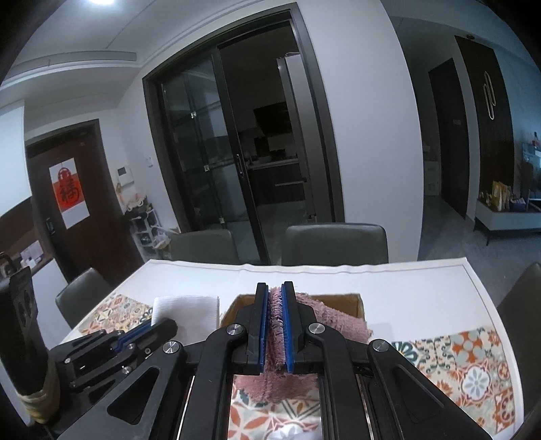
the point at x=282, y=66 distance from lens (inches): 48.7
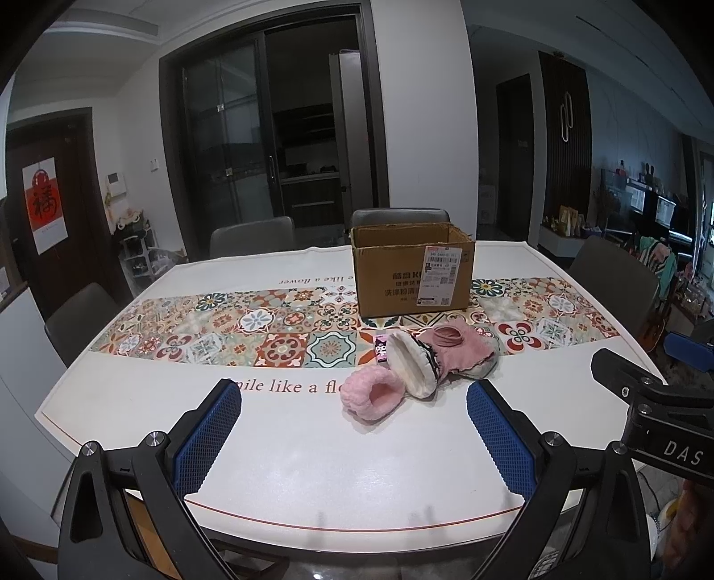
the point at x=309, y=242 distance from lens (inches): 125.4
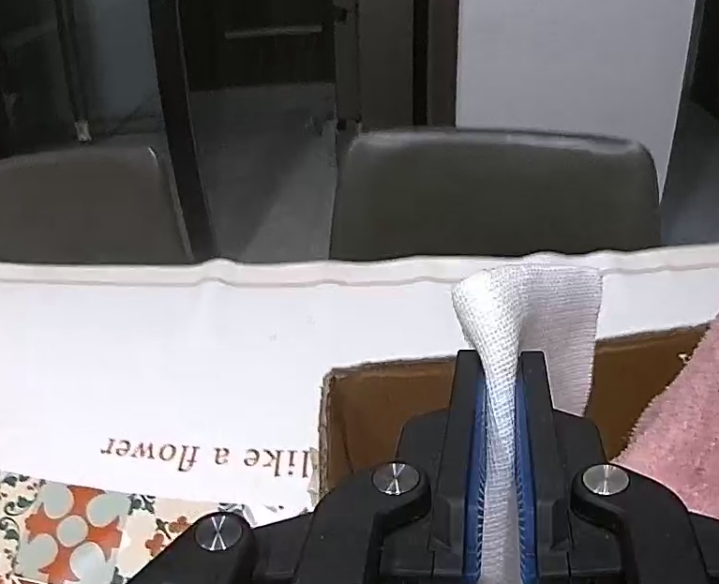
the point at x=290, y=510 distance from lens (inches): 15.3
